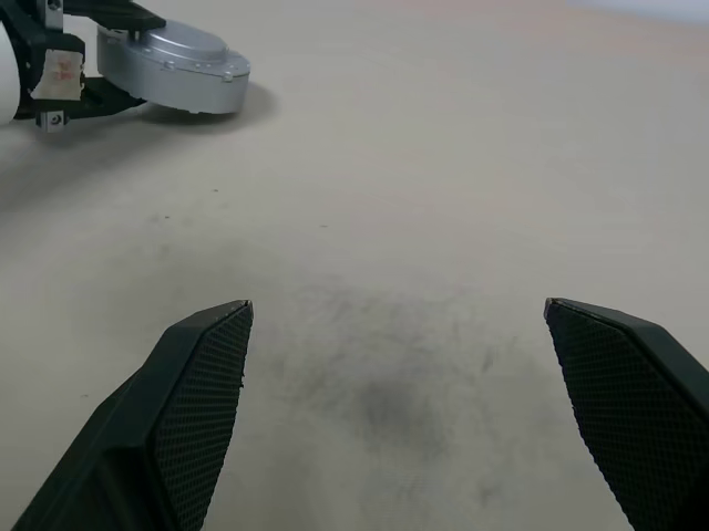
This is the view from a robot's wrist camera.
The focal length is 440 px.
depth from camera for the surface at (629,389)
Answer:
about 7.3 centimeters
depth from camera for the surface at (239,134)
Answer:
about 26.9 centimeters
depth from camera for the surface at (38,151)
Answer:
about 24.5 centimeters
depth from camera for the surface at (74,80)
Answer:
about 22.5 centimeters
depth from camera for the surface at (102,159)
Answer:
about 24.3 centimeters
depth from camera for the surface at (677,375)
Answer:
about 6.5 centimeters
